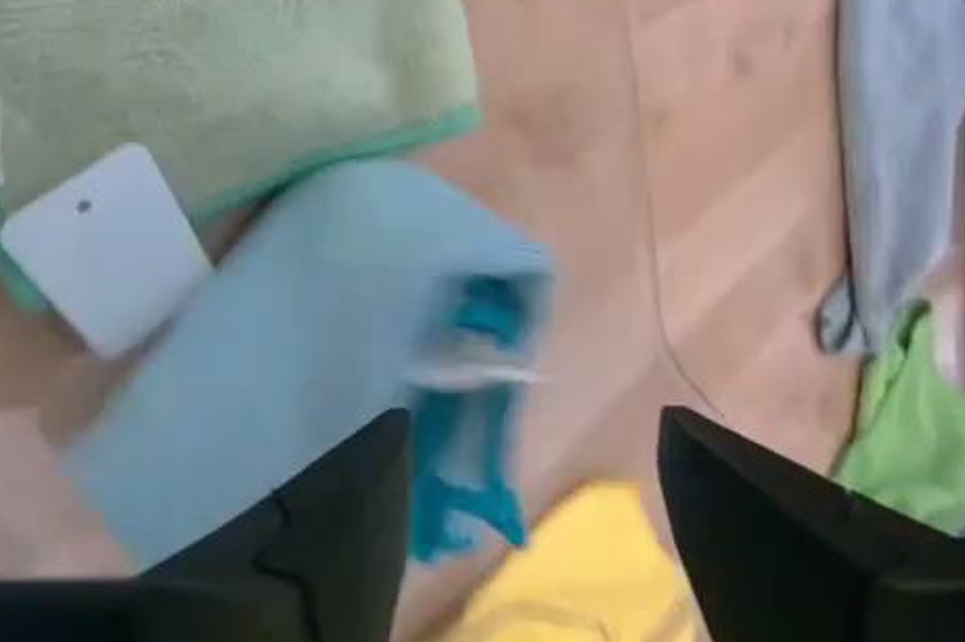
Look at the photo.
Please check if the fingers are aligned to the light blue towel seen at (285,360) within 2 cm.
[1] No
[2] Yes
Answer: 1
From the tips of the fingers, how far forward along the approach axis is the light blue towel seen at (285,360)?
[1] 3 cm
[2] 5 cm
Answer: 2
